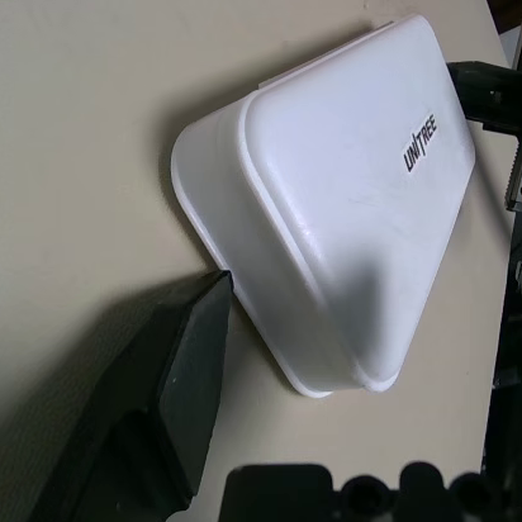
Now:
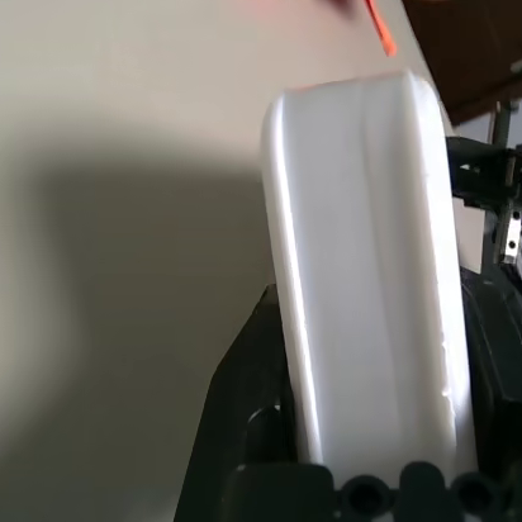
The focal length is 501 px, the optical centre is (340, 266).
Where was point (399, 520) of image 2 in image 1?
on the gripper
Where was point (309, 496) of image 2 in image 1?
on the gripper
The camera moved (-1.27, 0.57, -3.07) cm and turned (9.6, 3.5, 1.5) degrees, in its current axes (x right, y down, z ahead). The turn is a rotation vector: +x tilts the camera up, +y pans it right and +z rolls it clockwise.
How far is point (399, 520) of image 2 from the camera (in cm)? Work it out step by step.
Same point in image 1: it moves with the camera, so can't triangulate
Depth by eye ≈ 5.9 cm
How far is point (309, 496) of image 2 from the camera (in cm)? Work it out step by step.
Same point in image 1: it moves with the camera, so can't triangulate
Depth by eye ≈ 6.2 cm
